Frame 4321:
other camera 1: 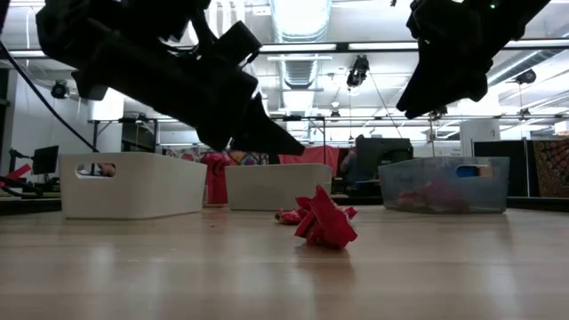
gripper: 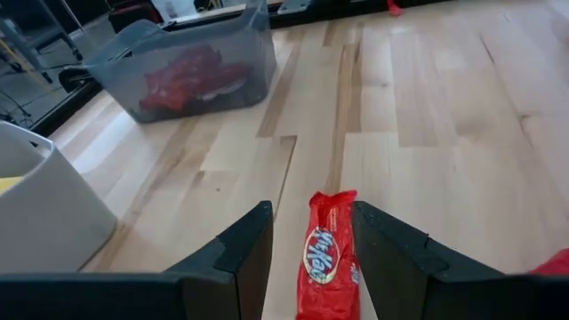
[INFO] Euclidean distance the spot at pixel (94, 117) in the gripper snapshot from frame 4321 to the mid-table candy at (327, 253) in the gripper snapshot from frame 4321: 0.392 meters
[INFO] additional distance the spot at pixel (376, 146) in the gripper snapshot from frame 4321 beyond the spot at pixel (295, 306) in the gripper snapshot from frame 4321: 0.075 meters
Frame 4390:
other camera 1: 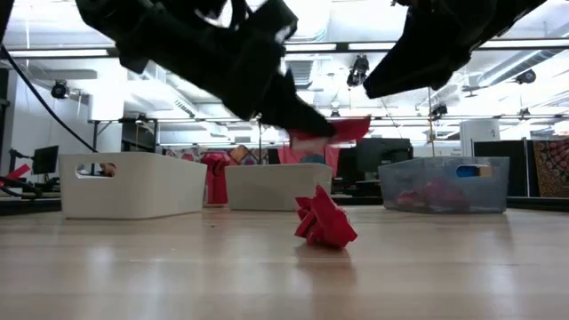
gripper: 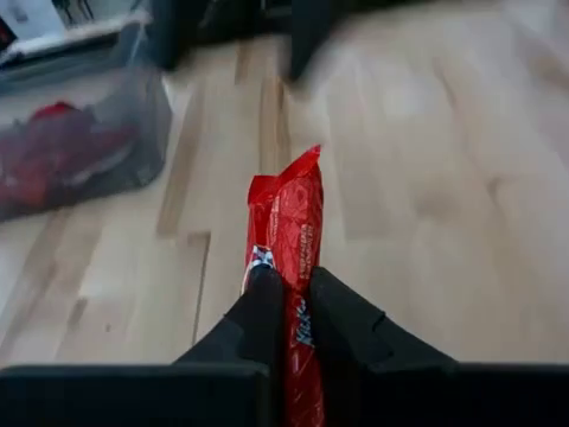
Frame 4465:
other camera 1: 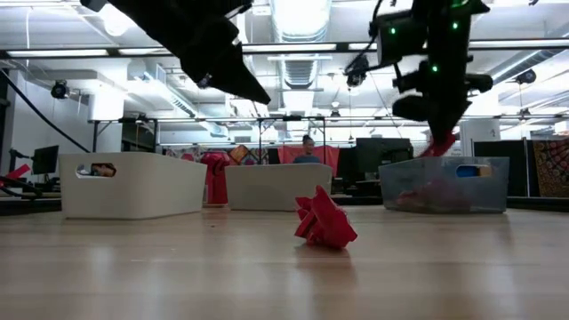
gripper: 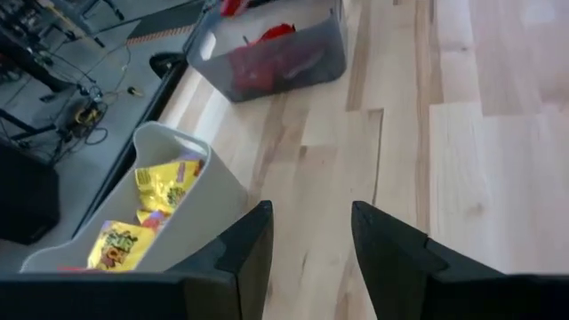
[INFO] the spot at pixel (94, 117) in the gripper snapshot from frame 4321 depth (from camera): 0.398 meters
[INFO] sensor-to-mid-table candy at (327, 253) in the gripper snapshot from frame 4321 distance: 0.164 meters
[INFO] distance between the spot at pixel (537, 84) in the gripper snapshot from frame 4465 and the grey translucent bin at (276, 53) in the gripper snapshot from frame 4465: 0.254 meters
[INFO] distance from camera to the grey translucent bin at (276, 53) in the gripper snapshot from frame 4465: 0.332 meters
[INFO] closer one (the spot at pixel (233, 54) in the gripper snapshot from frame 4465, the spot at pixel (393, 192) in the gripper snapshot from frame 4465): the spot at pixel (393, 192) in the gripper snapshot from frame 4465
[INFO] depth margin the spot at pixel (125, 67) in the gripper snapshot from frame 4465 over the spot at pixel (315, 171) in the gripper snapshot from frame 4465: 2.650 meters
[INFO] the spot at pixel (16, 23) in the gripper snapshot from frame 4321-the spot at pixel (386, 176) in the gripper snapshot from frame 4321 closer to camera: the spot at pixel (386, 176) in the gripper snapshot from frame 4321
